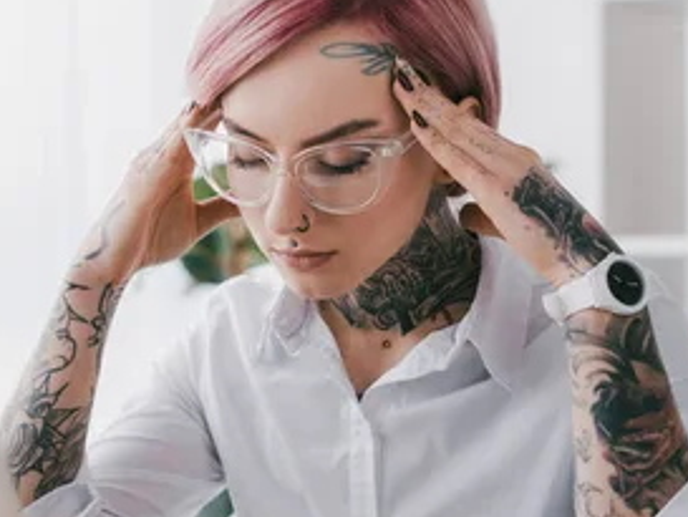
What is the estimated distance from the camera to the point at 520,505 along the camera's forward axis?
5.42ft

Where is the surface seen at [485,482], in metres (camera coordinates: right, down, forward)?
(0.13, 0.21, 1.65)

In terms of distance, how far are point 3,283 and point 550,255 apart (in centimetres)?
218

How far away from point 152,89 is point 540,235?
2.26m

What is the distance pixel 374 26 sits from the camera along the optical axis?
155 cm

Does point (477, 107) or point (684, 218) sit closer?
point (477, 107)

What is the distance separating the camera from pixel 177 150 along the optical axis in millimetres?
1725

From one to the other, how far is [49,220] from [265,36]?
2.08 meters

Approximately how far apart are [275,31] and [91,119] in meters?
2.18

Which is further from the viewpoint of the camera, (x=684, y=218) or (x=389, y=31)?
(x=684, y=218)

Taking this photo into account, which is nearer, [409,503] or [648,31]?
[409,503]

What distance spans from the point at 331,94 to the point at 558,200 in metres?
0.21

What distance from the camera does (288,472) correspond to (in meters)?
1.73

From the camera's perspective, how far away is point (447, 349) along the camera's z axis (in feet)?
5.45

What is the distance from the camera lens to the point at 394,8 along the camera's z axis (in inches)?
61.3

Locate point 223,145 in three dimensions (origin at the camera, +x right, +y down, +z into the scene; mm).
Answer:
(-106, -100, 1547)

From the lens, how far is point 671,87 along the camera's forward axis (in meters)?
3.23

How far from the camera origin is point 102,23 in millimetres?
3654

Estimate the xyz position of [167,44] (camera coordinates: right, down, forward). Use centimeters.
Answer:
(-37, -45, 369)

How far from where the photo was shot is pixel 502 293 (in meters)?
1.66

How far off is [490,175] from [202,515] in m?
1.83
